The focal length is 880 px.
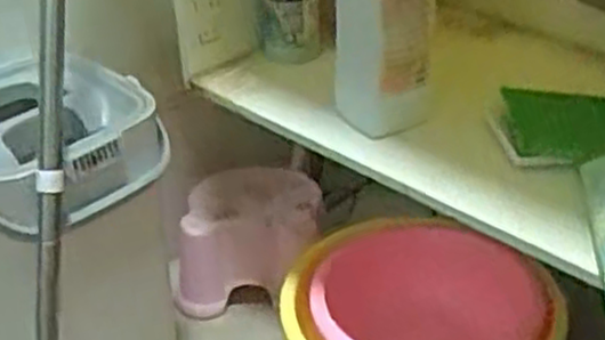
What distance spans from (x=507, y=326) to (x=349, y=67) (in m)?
0.336

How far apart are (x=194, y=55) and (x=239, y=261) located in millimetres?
314

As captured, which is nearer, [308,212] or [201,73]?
[201,73]

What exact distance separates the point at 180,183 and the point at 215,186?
0.047 metres

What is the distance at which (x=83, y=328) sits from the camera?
1.030 meters

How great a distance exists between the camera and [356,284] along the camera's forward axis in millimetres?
1054

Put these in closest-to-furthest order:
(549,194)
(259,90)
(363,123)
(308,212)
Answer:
1. (549,194)
2. (363,123)
3. (259,90)
4. (308,212)

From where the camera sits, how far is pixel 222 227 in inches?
45.55

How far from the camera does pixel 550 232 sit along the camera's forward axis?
0.745 meters

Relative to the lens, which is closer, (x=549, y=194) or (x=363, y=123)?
(x=549, y=194)

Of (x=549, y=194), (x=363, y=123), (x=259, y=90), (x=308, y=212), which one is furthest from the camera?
(x=308, y=212)

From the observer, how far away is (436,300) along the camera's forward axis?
39.80 inches

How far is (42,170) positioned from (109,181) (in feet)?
0.234

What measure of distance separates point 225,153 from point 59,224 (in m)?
0.405

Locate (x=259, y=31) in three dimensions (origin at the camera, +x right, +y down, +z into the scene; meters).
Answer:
(-0.050, -0.159, 1.026)

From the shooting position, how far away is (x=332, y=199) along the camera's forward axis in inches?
54.96

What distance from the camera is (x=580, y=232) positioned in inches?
29.23

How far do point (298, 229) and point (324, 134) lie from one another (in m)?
0.301

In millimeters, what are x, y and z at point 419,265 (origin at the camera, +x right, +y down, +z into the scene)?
(140, 115, 1050)

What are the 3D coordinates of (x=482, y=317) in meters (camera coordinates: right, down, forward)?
(0.201, 0.166, 0.974)

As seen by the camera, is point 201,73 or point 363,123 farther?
point 201,73

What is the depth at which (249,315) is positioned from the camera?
1175 millimetres

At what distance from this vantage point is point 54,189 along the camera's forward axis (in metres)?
0.800
